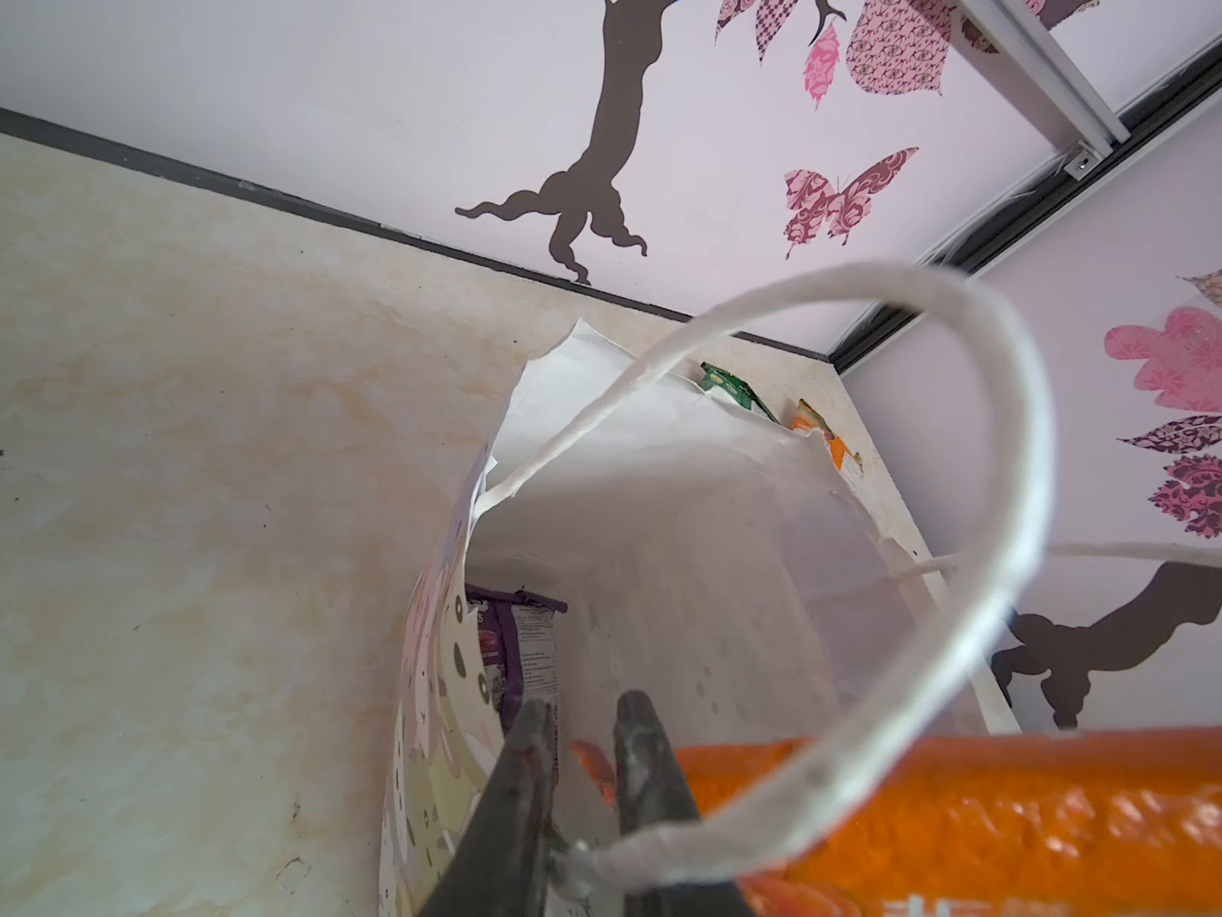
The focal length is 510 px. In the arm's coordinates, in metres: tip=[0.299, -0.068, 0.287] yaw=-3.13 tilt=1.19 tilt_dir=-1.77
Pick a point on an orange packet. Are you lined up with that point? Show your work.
Orange packet: at (1100, 823)
Going straight down, the gripper lands at: (352, 828)
Offset right in the image ≈ 0.072 m
Offset up in the image ≈ -0.014 m
Image right, in the arm's axes = (cos(yaw), sin(yaw)) = (cos(-3.13), sin(-3.13)) = (-1.000, -0.012)
Image up, in the arm's axes = (-sin(yaw), cos(yaw)) = (0.012, -1.000)
Move = offset right * image right + offset up * image up = 0.072 * (-1.000, -0.012) + (-0.014) * (0.012, -1.000) = (-0.072, 0.013) m
Goal = tip + move = (0.299, -0.068) + (-0.072, 0.013) = (0.227, -0.055) m
Length of the move = sqrt((-0.072)^2 + 0.013^2) = 0.073 m
Lined up (within 0.02 m)? 0.073 >= 0.02, so no
